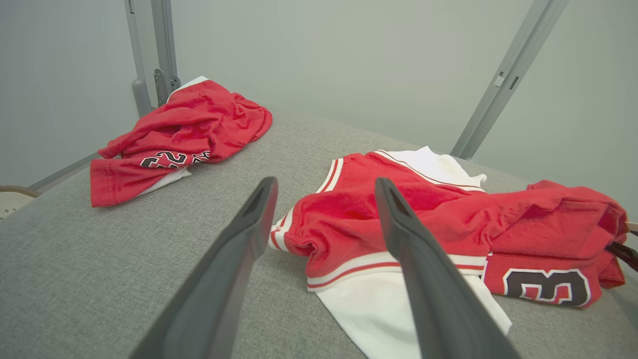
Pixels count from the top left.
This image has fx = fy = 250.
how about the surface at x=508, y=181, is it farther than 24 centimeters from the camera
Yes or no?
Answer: Yes
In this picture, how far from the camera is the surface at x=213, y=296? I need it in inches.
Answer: I'd say 2.4 inches.
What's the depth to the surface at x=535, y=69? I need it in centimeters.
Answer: Estimated at 58.1 centimeters.
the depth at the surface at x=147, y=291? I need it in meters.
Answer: I'd say 0.164 meters.
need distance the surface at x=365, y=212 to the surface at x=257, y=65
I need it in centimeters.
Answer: approx 62.6 centimeters
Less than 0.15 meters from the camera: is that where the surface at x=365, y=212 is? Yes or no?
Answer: No
